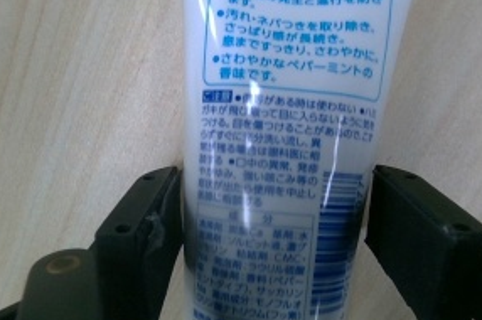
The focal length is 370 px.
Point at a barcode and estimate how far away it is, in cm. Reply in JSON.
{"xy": [344, 189], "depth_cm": 7.2}
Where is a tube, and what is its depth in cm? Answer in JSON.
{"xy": [294, 31], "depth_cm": 6.8}
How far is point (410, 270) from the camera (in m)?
0.07
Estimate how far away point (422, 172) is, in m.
0.11
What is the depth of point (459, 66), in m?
0.11
